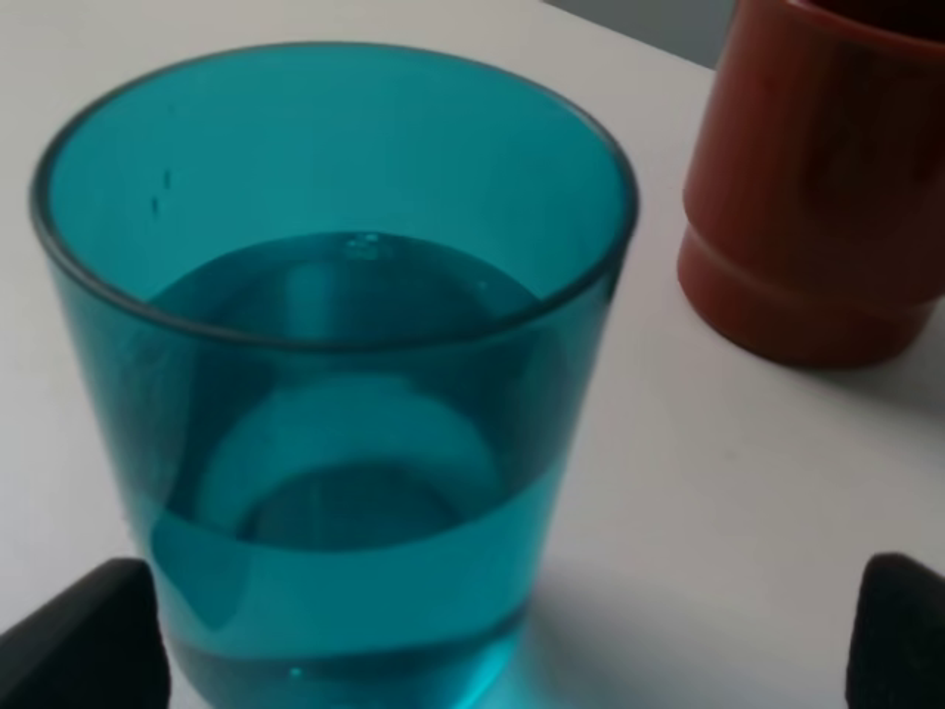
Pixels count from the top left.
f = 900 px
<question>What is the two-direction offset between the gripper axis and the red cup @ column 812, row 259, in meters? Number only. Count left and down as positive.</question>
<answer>-0.083, -0.011</answer>
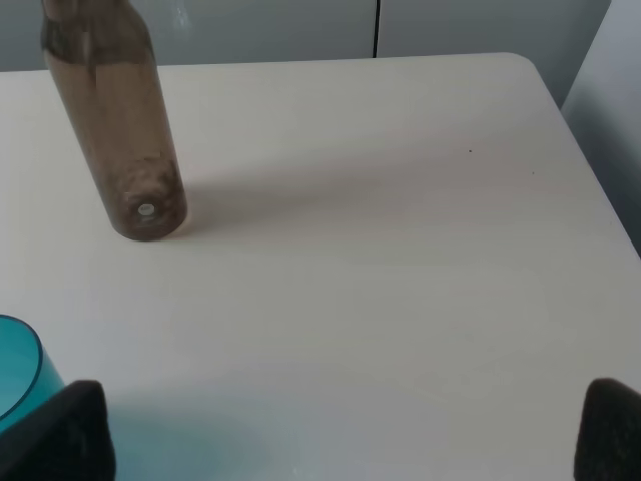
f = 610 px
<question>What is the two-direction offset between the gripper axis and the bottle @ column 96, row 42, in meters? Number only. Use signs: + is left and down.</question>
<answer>0.121, -0.043</answer>
